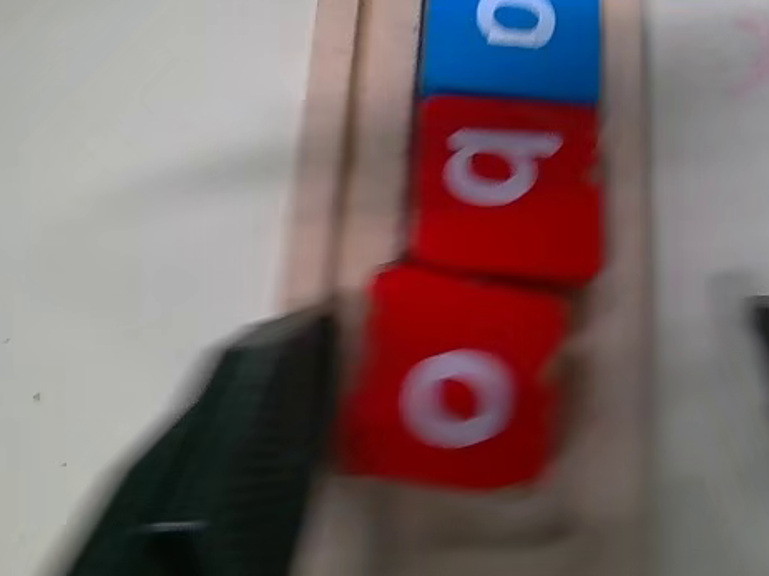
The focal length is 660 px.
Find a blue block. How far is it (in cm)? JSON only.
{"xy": [512, 10], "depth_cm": 11.5}
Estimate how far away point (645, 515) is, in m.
0.107
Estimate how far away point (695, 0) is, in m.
0.146
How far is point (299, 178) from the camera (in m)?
0.120
